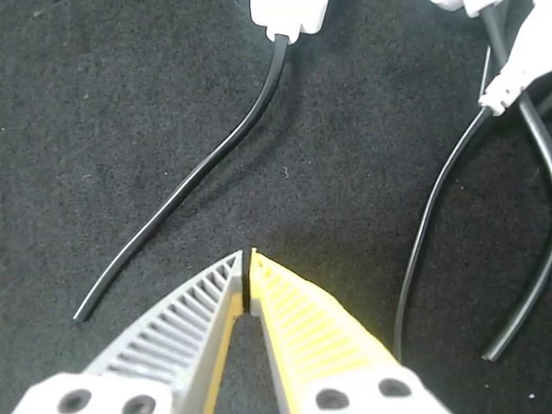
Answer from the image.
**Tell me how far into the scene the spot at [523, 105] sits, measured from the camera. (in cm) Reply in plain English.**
About 13.9 cm from the camera.

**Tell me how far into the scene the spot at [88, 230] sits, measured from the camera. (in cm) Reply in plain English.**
About 15.5 cm from the camera.

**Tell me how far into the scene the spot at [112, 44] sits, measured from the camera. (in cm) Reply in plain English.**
About 16.7 cm from the camera.

